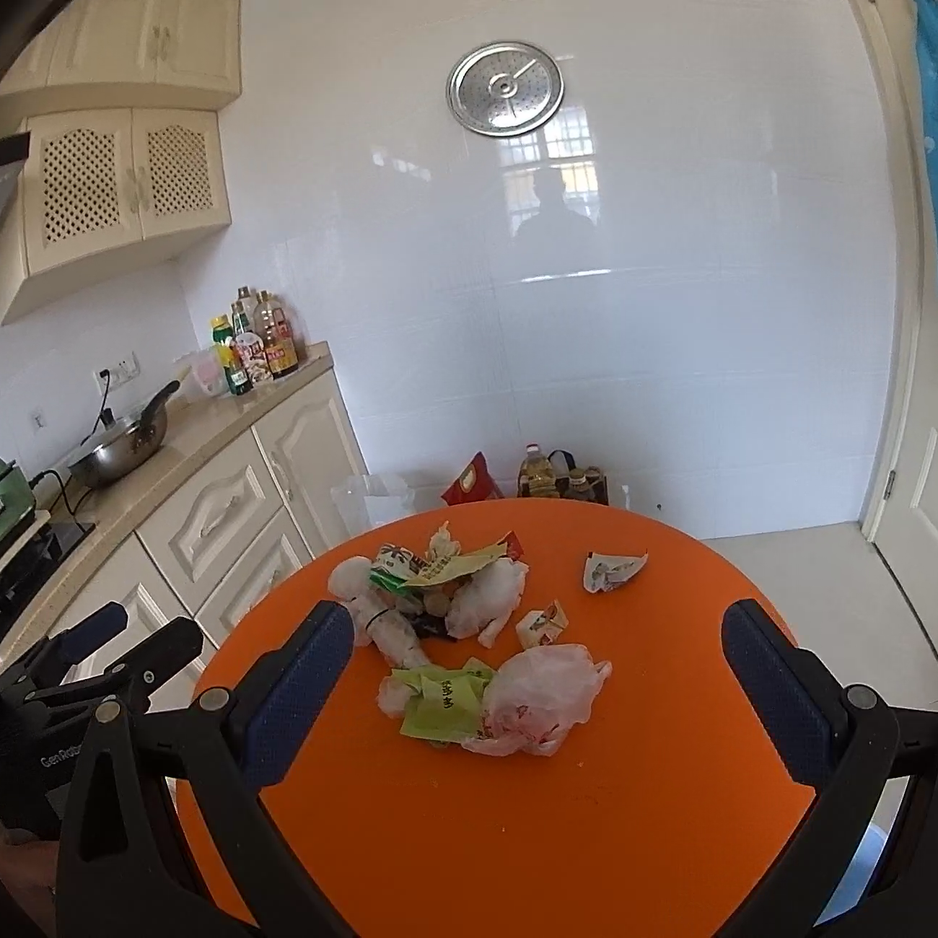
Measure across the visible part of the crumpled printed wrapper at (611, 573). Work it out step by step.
Physical size ~ 5.3 cm
Endpoints: (583, 573), (637, 573)
Size in pixels = 637 - 583 = 54 px
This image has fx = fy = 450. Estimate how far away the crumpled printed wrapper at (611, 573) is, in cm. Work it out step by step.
Distance from the camera = focal length * physical size / size in pixels = 450 * 5.3 / 54 = 44.2 cm
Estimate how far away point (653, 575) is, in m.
0.411
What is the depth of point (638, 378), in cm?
120.5
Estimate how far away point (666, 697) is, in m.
0.295
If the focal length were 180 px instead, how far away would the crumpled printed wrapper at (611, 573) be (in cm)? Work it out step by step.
Distance from the camera = focal length * physical size / size in pixels = 180 * 5.3 / 54 = 17.7 cm
